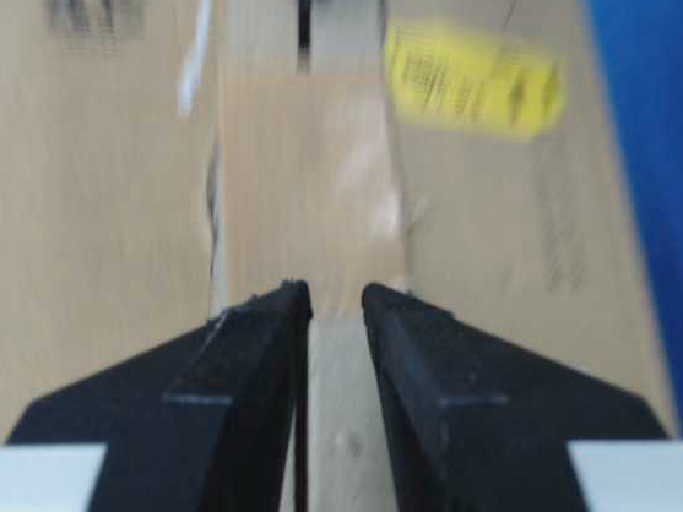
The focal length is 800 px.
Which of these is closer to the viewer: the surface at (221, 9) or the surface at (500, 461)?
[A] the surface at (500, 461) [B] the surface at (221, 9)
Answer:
A
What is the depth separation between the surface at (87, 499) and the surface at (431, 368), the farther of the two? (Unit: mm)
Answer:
31 mm.
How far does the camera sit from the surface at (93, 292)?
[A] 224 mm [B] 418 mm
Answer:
A
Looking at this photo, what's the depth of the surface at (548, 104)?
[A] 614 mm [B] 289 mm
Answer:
B
